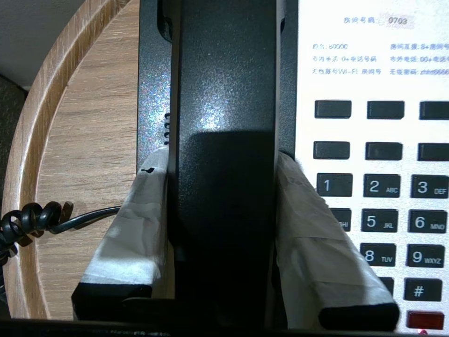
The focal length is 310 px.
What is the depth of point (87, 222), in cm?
18.2
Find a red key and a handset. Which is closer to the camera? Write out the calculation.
Red key: at (424, 320), depth ≈ 14.7 cm
Handset: at (225, 140), depth ≈ 9.1 cm
Compare the depths: 9.1 < 14.7
Closer to the camera: handset
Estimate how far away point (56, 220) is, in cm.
17.9
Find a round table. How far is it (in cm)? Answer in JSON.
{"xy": [31, 154], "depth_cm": 18.3}
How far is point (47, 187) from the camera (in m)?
0.18
